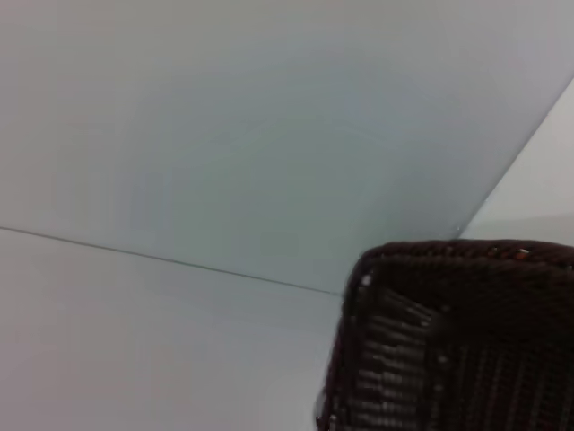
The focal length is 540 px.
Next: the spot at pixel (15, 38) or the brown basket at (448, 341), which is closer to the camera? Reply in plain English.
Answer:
The spot at pixel (15, 38), by the look of it.
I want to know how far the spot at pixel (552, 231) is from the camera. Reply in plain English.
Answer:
Somewhere near 38.7 cm.
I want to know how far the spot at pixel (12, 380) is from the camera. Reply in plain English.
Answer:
Somewhere near 56.7 cm.
